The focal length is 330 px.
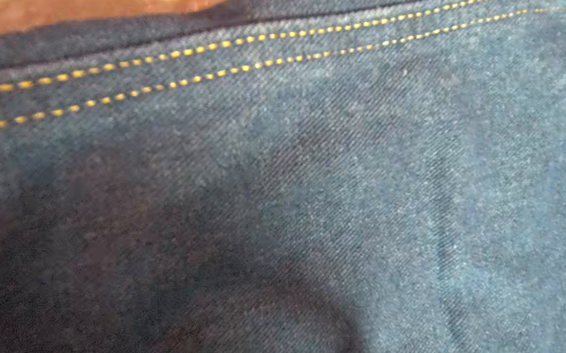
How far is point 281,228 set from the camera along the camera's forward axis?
0.100 meters

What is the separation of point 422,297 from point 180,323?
0.079 metres

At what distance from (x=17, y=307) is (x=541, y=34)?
0.612ft

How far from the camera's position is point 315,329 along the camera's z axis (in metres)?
0.101

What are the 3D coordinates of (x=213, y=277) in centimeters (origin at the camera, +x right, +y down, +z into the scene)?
(-2.0, 2.8, 9.5)

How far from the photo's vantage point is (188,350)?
91mm

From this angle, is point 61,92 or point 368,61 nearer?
point 61,92

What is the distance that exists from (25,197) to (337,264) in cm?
8.8

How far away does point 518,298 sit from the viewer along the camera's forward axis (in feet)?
0.402

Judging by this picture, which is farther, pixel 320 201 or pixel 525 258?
pixel 525 258

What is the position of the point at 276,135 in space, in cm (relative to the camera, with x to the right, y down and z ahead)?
(-0.2, -1.1, 10.0)

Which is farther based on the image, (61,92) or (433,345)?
(433,345)

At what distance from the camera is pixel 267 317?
97mm

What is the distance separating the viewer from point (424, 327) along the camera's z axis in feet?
0.366

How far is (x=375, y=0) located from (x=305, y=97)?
0.037m

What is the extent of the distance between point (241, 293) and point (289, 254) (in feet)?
0.059

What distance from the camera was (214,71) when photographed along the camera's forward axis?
95 millimetres

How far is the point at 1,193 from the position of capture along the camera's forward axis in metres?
0.081

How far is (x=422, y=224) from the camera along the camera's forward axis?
111mm

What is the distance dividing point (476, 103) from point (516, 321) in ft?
0.247

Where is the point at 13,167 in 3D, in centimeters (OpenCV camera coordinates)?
(-6.8, -0.2, 8.2)
